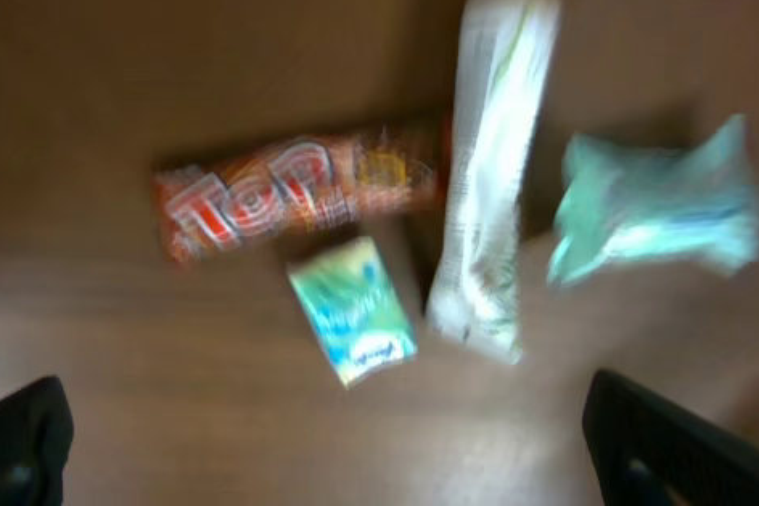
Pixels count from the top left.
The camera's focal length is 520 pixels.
### Guess how far the teal packet @ <341, 283> is from the lens. Answer in a sentence.
It's roughly 296 mm from the lens.

### What's the distance between the gripper's fingertips and the red snack packet @ <317, 182>? Answer in a sentence.
That's about 203 mm.

### Left/right offset of the teal packet @ <341, 283> with respect to the end effector? Tell me briefly.
6 mm right, approximately.

